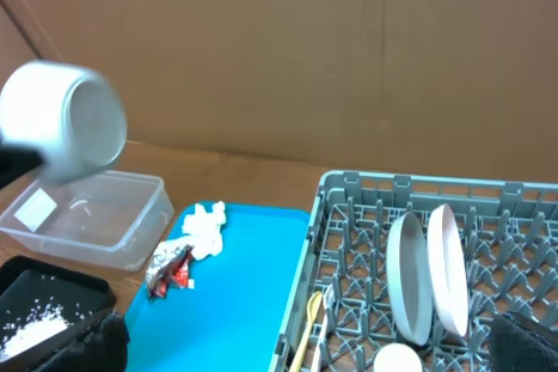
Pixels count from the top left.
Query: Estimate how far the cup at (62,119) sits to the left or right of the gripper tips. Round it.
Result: Left: 9 inches
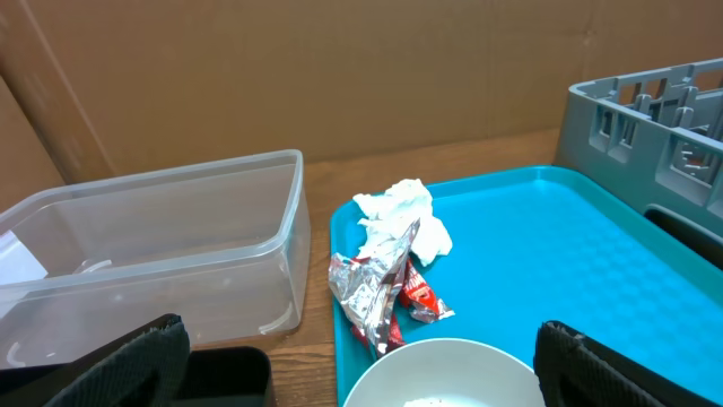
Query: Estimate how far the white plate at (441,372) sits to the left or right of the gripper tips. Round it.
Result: Right: 2 inches
